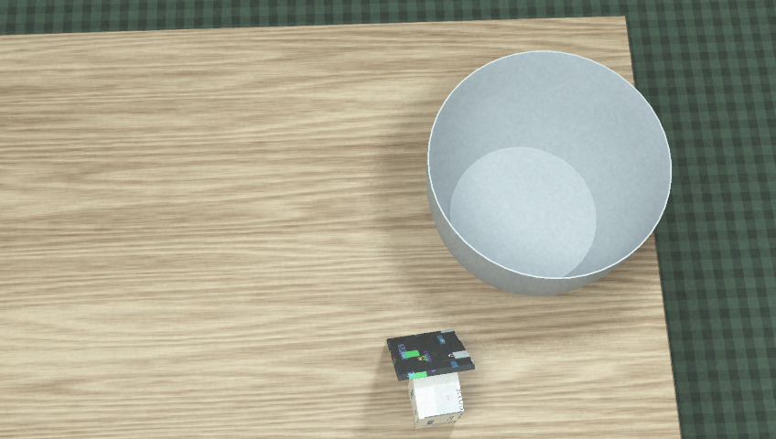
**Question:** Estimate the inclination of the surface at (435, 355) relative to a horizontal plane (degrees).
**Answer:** 65

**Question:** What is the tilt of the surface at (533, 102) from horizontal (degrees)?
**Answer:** 77

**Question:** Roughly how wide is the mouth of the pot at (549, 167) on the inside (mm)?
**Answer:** 243

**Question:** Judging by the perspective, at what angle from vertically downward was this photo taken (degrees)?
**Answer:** 18

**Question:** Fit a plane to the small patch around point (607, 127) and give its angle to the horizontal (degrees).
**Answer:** 81

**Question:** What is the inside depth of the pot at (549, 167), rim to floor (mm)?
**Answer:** 179

